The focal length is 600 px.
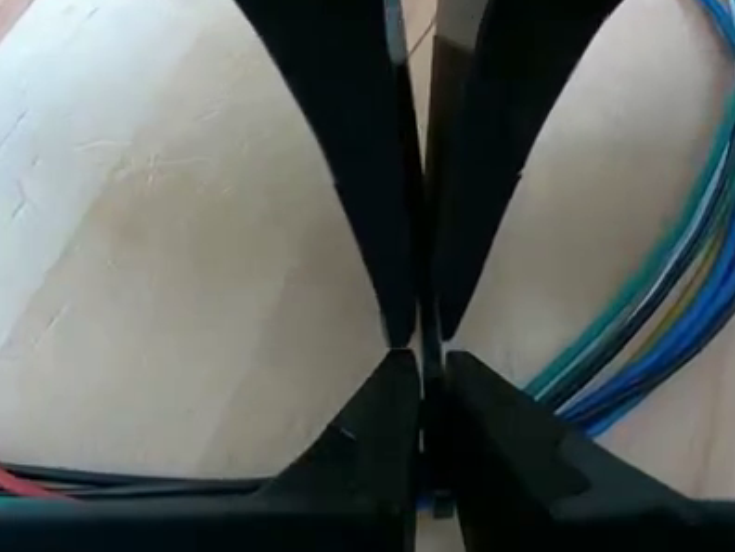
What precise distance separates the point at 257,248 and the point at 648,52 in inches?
4.56

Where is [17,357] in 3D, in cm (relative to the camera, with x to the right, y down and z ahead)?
(-7.4, 1.7, 12.8)

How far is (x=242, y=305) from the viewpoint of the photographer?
5.11 inches

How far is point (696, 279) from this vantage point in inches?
5.33

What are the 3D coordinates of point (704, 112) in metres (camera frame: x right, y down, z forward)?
(0.087, -0.042, 0.152)

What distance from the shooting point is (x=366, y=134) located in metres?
0.091

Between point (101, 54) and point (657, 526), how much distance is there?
6.33 inches

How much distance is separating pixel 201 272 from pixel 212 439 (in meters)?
0.036

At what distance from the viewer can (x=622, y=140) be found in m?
0.148

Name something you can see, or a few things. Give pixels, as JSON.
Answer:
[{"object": "wires", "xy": [593, 394]}, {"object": "thin ziptie", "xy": [424, 333]}]

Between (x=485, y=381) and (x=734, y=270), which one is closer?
(x=485, y=381)

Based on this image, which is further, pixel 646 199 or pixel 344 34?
pixel 646 199

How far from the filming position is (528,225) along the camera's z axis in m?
0.140

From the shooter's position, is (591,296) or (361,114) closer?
(361,114)

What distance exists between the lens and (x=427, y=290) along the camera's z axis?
0.107m

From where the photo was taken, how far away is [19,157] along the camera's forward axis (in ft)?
0.465

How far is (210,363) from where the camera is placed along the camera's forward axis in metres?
0.126

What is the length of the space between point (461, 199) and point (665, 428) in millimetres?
72
